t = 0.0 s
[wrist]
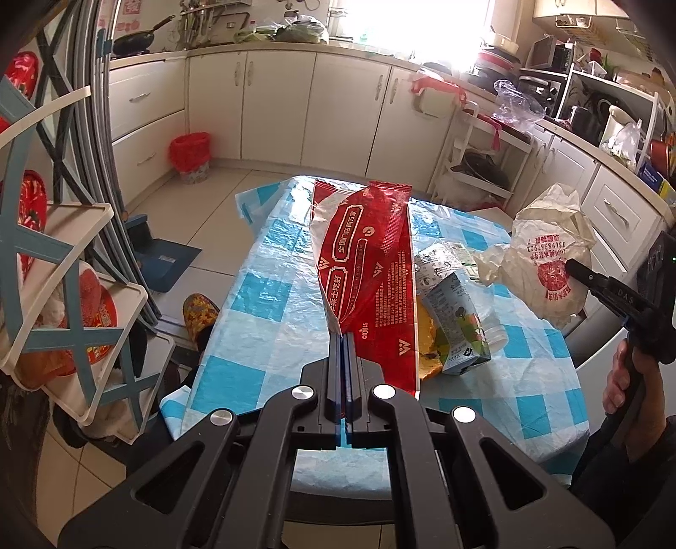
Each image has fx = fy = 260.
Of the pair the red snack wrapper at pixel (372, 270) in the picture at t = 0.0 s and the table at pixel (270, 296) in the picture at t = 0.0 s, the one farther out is the table.
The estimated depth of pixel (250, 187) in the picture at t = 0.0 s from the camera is 127 centimetres.
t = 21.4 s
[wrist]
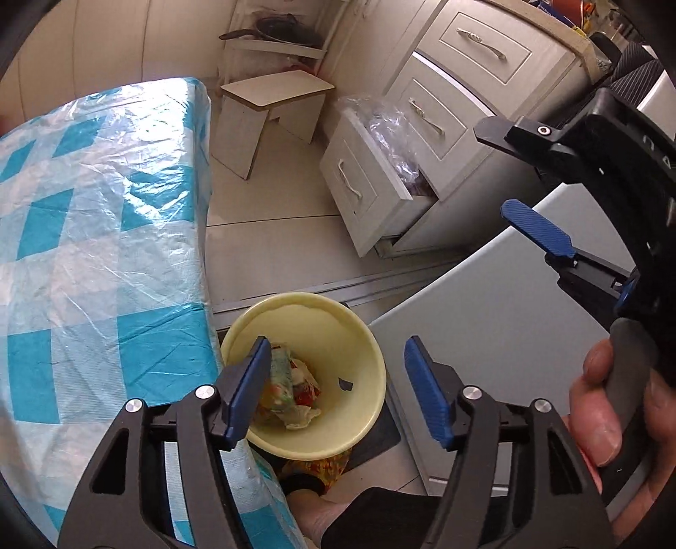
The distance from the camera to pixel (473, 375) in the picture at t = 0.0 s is 25 centimetres.
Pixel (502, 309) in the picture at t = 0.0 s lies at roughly 33 centimetres from the camera.
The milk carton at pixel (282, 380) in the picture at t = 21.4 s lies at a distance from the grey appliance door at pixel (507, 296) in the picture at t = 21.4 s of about 36 centimetres.
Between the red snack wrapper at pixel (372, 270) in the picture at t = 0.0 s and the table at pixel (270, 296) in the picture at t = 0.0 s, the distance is 17 centimetres.
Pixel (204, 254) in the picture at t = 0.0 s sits 89 centimetres from the camera.
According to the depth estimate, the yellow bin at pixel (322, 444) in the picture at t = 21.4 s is 28 centimetres from the camera.
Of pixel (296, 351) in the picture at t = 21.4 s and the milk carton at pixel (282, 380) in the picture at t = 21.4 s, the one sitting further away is pixel (296, 351) in the picture at t = 21.4 s.
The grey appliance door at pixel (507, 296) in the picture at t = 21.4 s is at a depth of 27 centimetres.
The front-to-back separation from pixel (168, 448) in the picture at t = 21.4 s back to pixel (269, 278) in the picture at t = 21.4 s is 53 centimetres.
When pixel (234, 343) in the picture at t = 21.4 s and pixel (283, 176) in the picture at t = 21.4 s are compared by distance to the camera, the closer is pixel (234, 343) in the picture at t = 21.4 s.
